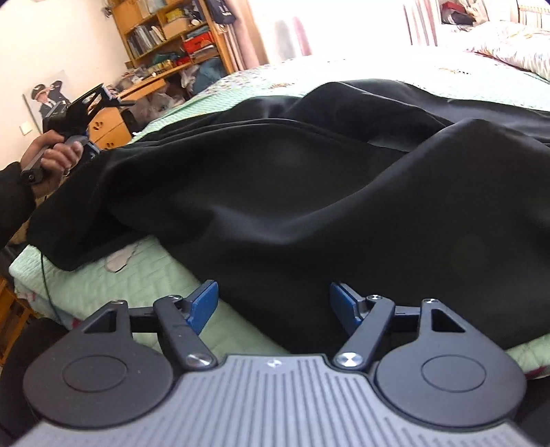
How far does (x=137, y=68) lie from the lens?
1.944 meters

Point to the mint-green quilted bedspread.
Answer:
(113, 285)

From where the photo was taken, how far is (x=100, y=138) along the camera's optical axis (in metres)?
1.238

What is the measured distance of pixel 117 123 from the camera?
1.348 m

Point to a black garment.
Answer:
[275, 179]

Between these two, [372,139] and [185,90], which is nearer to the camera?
[372,139]

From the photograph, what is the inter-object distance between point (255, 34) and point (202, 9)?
57.5 cm

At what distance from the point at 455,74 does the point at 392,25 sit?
6.183 ft

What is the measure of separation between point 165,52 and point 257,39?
0.918 meters

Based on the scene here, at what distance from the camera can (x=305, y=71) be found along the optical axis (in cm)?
93.0

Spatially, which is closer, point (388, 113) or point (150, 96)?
point (388, 113)

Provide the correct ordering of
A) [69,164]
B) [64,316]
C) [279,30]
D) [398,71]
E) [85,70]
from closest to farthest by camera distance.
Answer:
[64,316]
[69,164]
[398,71]
[85,70]
[279,30]

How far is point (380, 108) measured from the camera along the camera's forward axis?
0.249m

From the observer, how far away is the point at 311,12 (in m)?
1.778

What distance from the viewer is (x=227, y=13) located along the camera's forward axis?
173.5 centimetres

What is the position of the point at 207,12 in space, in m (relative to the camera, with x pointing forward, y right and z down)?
(1.630, -0.606, -1.881)

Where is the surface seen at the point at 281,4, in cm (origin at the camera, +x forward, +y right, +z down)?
(171.7, 4.7, -203.3)

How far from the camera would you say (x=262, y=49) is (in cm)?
200.4

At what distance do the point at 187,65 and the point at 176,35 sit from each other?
34.9 cm
